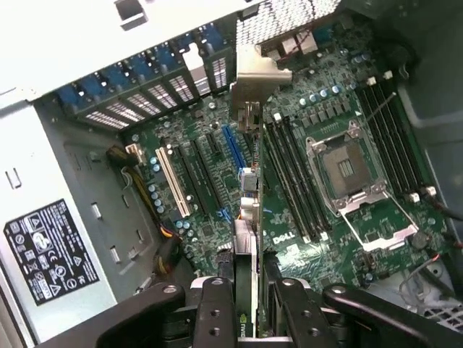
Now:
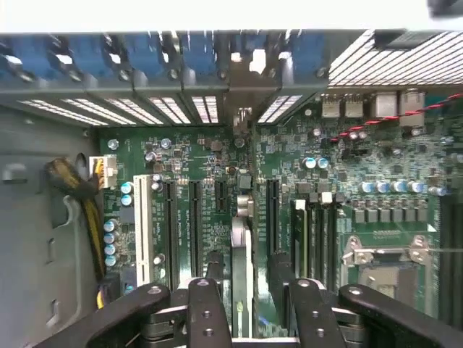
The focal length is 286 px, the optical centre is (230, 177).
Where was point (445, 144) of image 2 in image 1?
[344, 55]
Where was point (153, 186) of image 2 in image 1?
[169, 152]
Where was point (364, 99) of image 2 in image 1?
[277, 47]
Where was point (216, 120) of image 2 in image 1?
[191, 96]
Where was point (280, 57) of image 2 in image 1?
[203, 42]
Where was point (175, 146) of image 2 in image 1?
[173, 124]
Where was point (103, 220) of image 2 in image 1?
[146, 186]
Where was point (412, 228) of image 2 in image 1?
[345, 117]
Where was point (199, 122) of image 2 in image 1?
[181, 101]
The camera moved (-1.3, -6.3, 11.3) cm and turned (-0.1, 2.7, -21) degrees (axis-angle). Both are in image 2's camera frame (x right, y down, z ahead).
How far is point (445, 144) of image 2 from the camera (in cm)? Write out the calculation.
Same point in image 1: (344, 55)
Lens distortion: small
Corrected for the turn = (344, 55) rotated by (0.1, -2.7, 21) degrees = (364, 103)
Disparity in x = 364 - 445 = -81 px
Pixels from centre = 364 - 230 = 134 px
Depth = (focal length · move right - pixels from centre · move ahead) / disparity = (286 · (-1.3) - 134 · 11.3) / (-81) = (-371.8 - 1514.2) / (-81) = -1886 / (-81) = 23.3 cm
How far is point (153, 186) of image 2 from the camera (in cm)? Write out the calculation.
Same point in image 1: (169, 152)
Lens distortion: small
Corrected for the turn = (169, 152) rotated by (0.1, -2.7, 21) degrees = (168, 128)
Disparity in y = 128 - 186 = -58 px
Pixels from centre = 128 - 177 = -49 px
Depth = (focal length · move down - pixels from centre · move ahead) / disparity = (286 · (-6.3) - (-49) · 11.3) / (-58) = (-1801.8 - (-553.7)) / (-58) = -1248.1 / (-58) = 21.5 cm
